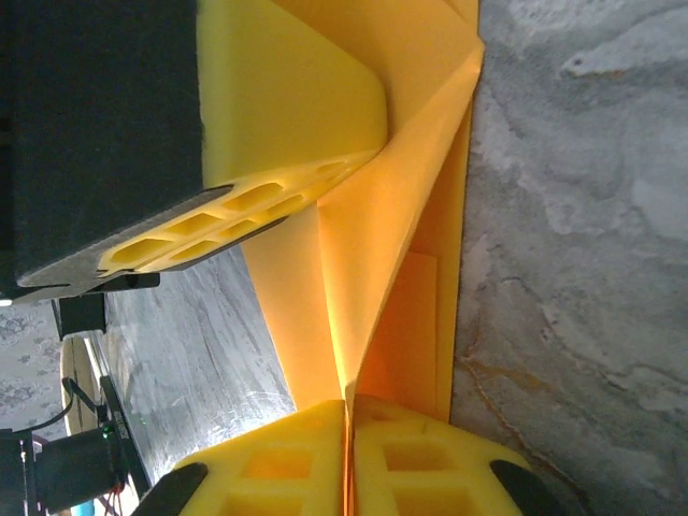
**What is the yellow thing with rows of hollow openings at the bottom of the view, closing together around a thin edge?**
It is a pair of gripper fingers pinching the edge of something.

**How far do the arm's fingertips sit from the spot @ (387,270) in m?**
around 0.03 m

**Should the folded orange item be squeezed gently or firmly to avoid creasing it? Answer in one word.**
Gently

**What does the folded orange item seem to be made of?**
It seems to be made of paper or thin card.

